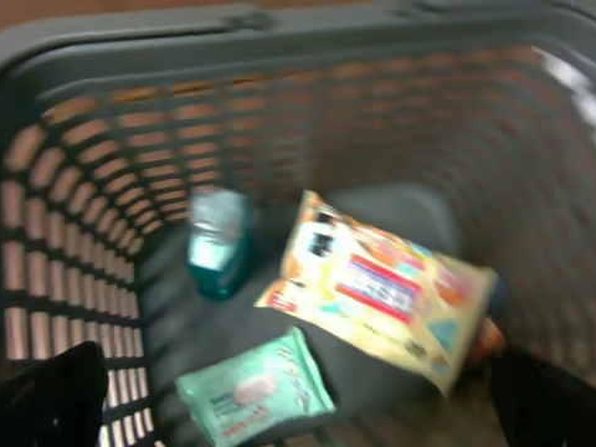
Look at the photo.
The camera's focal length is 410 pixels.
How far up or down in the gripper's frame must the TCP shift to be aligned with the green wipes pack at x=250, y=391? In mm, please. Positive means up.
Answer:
-228
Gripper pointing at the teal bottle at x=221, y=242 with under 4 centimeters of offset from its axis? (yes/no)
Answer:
no
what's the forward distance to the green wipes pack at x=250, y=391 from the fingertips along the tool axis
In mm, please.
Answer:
192
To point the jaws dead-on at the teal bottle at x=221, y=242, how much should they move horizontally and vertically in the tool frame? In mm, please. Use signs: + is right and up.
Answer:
(-53, -68)
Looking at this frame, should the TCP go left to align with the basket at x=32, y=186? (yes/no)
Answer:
yes
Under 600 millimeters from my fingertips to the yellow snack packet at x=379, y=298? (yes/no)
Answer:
yes
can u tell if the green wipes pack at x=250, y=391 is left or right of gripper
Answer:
left
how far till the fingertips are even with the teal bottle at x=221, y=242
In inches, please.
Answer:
7.2
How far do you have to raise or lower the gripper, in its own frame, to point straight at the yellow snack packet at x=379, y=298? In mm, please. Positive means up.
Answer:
-168
